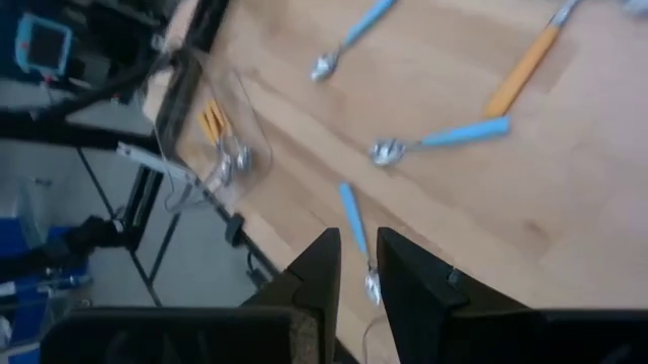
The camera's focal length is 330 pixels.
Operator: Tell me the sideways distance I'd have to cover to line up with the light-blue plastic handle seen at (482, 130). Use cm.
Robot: 15.0cm right
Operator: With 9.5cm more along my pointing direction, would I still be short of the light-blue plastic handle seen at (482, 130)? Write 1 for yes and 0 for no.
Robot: 1
